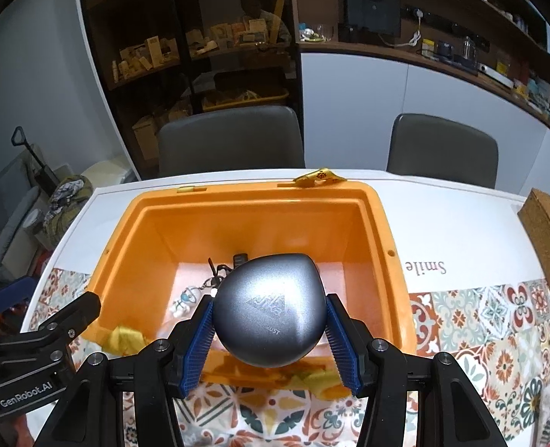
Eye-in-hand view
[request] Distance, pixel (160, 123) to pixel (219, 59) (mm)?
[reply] about 564 mm
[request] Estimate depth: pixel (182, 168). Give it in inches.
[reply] about 22.9 in
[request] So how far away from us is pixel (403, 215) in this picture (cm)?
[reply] about 40.3 cm
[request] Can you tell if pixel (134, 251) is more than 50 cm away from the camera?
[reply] no
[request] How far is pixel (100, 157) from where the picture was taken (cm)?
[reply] about 133.1 cm
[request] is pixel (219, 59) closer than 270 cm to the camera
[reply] yes
